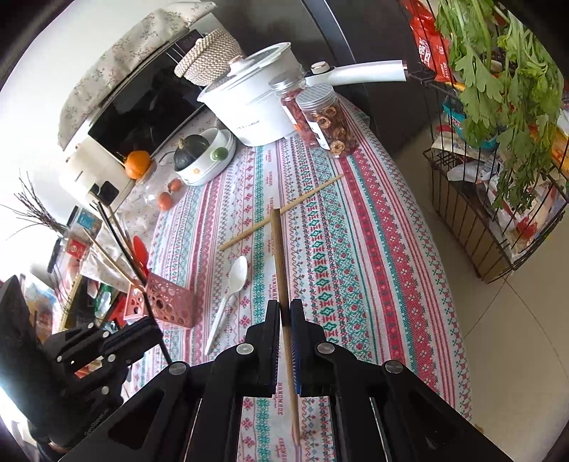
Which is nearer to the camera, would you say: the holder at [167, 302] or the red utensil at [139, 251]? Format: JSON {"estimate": "red utensil"}
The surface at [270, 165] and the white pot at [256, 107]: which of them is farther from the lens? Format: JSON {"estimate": "surface at [270, 165]"}
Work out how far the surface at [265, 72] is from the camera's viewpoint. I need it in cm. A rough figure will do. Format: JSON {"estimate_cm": 29}
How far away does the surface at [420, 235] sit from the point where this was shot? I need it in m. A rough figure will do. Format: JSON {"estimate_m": 0.22}
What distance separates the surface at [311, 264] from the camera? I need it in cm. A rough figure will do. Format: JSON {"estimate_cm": 28}
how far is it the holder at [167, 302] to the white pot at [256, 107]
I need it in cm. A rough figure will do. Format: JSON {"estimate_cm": 38}
